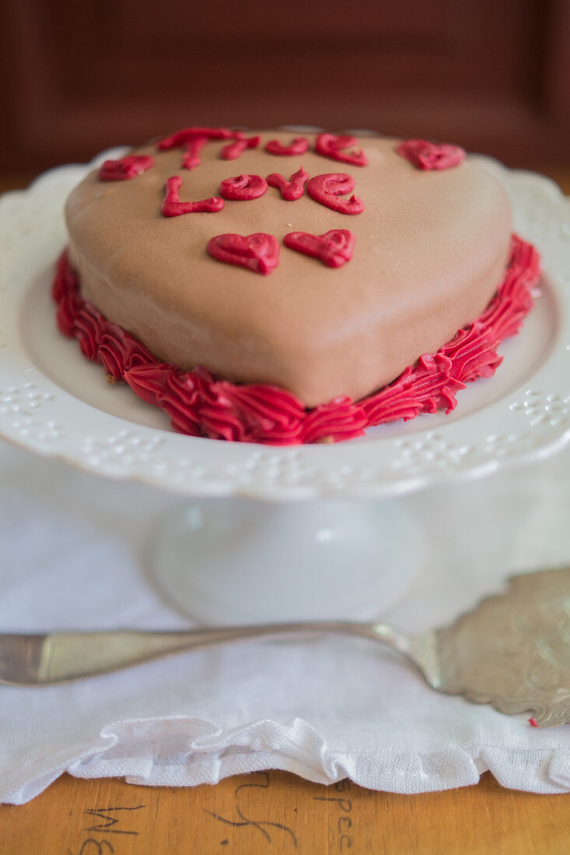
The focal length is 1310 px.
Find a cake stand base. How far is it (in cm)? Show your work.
Pixel: (285, 558)
Endpoints: (152, 566), (418, 553)
Span in the image = √((418 - 152)² + (566 - 553)²) = 266 px
Physical span ≈ 12.4 cm
Depth = focal length × physical span / span in the image = 1310 × 12.4 / 266 = 61.1 cm
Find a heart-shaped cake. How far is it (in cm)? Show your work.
Pixel: (291, 271)
Endpoints: (61, 271), (534, 274)
Span in the image = √((534 - 61)² + (274 - 271)²) = 473 px
Physical span ≈ 19.4 cm
Depth = focal length × physical span / span in the image = 1310 × 19.4 / 473 = 53.7 cm
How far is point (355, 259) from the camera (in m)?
0.519
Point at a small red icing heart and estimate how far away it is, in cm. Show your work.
Pixel: (246, 250)
Endpoints: (207, 246), (278, 256)
Span in the image = √((278 - 207)² + (256 - 246)²) = 72 px
Physical span ≈ 2.8 cm
Depth = focal length × physical span / span in the image = 1310 × 2.8 / 72 = 50.9 cm
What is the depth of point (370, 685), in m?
0.540
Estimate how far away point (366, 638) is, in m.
0.541
